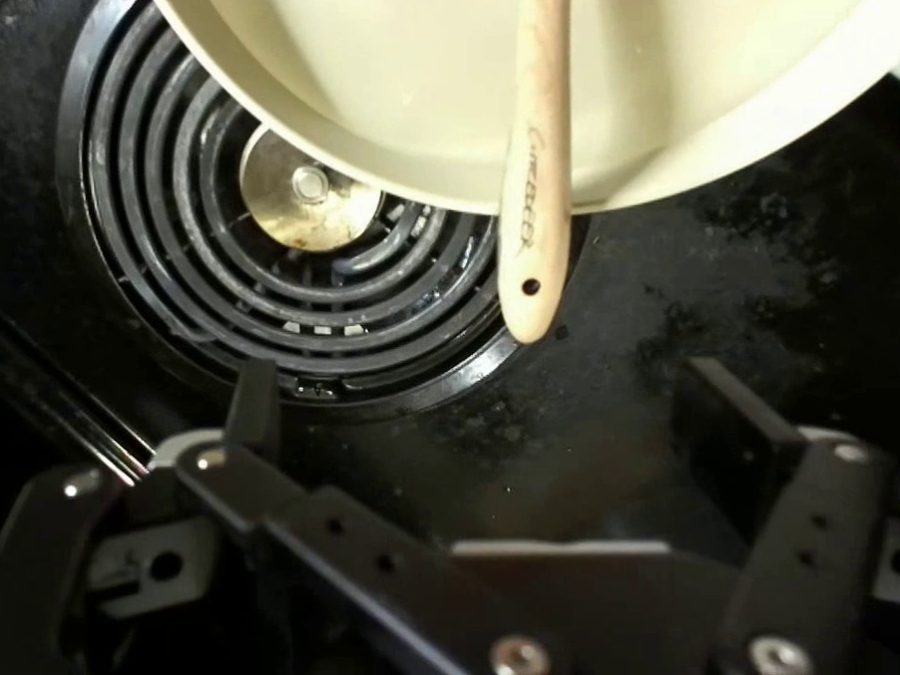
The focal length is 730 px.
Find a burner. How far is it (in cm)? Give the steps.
Position in the image: (279, 264)
Edge pixels: (61, 119), (471, 383)
Span in the image = sqrt((471 - 61)^2 + (383 - 119)^2) = 488 px
True span ≈ 21.7 cm
Distance from the camera = focal length * true span / span in the image = 730 * 21.7 / 488 = 32.5 cm
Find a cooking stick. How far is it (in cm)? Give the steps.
Position in the image: (536, 172)
Edge pixels: (509, 148), (569, 150)
Span in the image = sqrt((569 - 509)^2 + (150 - 148)^2) = 60 px
True span ≈ 1.8 cm
Distance from the camera = focal length * true span / span in the image = 730 * 1.8 / 60 = 21.9 cm
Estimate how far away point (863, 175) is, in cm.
30.0
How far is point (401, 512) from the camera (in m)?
0.38
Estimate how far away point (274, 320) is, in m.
0.34
